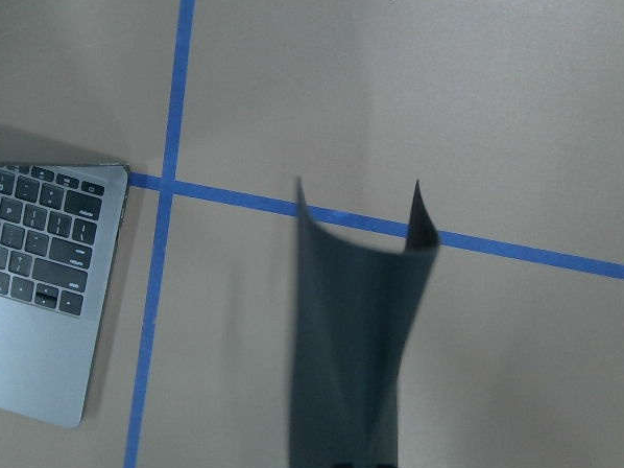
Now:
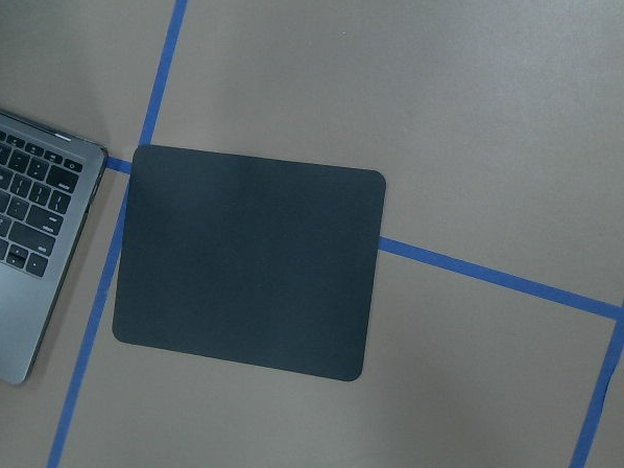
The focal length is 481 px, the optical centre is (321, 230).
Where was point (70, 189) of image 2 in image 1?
[94, 216]
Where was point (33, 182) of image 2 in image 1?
[49, 211]
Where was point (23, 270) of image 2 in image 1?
[56, 310]
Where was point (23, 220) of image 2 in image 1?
[45, 256]
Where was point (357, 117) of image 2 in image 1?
[417, 101]
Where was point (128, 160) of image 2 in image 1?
[155, 174]
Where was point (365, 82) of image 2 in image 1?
[424, 57]
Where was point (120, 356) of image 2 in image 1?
[180, 386]
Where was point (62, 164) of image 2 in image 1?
[79, 188]
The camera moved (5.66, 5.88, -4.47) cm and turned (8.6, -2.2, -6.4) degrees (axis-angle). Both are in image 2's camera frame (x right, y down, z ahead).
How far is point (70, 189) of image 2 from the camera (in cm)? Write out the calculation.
Match in image 1: (94, 216)
Lens distortion: small
Corrected for the turn = (94, 216) rotated by (-8.6, 2.2, 6.4) degrees = (114, 264)
Disparity in y = 264 - 189 = 75 px
Pixels from centre = 264 - 230 = 34 px
Depth = (focal length × move down - pixels from centre × move ahead) / disparity = (481 × 5.88 - 34 × (-4.47)) / 75 = (2828.28 - (-151.98)) / 75 = 2980.26 / 75 = 39.7 cm
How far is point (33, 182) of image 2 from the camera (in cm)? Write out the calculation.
Match in image 1: (49, 211)
Lens distortion: small
Corrected for the turn = (49, 211) rotated by (-8.6, 2.2, 6.4) degrees = (72, 254)
Disparity in y = 254 - 182 = 72 px
Pixels from centre = 254 - 230 = 24 px
Depth = (focal length × move down - pixels from centre × move ahead) / disparity = (481 × 5.88 - 24 × (-4.47)) / 72 = (2828.28 - (-107.28)) / 72 = 2935.56 / 72 = 40.8 cm
